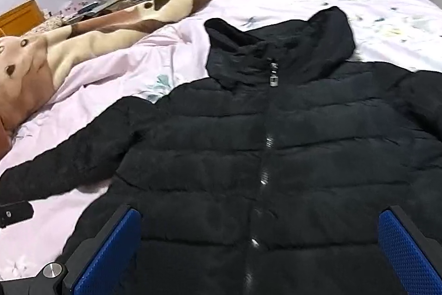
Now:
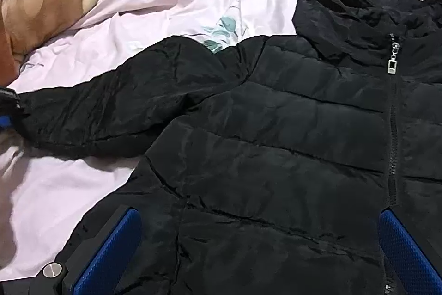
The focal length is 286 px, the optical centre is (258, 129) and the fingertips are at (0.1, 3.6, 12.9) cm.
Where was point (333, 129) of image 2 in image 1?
[230, 130]
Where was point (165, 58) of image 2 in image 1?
[120, 112]
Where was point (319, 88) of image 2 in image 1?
[220, 108]
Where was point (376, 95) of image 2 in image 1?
[259, 102]
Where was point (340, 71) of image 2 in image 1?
[234, 94]
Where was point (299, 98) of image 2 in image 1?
[207, 118]
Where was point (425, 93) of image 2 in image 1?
[300, 91]
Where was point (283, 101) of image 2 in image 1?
[197, 121]
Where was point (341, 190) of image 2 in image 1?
[236, 164]
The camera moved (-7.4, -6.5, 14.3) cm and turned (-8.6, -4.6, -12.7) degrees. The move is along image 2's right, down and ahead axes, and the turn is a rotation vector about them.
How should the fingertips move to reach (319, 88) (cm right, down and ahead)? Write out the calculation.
Same point in image 1: (220, 108)
Lens distortion: small
Without the rotation = (220, 108) rotated by (8.6, 4.6, 12.7) degrees = (253, 59)
Shift in x = 253 − 319 = -66 px
Pixels from centre = 253 − 258 = -5 px
Depth = (focal length × move right − pixels from centre × move ahead) / shift = (286 × (-7.4) − (-5) × 14.3) / (-66) = (-2116.4 − (-71.5)) / (-66) = -2044.9 / (-66) = 31.0 cm
Right of the camera ≈ 6.8 cm
Down from the camera ≈ -4.6 cm
From the fingertips = (right, down, depth) − fingertips = (6.8, -4.6, 31.0) − (0.1, 3.6, 12.9) = (6.7, -8.2, 18.1) cm
Between the fingers? no
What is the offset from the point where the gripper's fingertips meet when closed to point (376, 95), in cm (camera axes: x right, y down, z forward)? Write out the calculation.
Same point in image 1: (259, 102)
Lens distortion: too large to triangulate
Estimated depth ≈ 29.5 cm
Right of the camera ≈ 13.1 cm
Down from the camera ≈ -3.9 cm
From the fingertips = (right, down, depth) − fingertips = (13.1, -3.9, 29.5) − (0.1, 3.6, 12.9) = (13.0, -7.5, 16.6) cm
Between the fingers? no
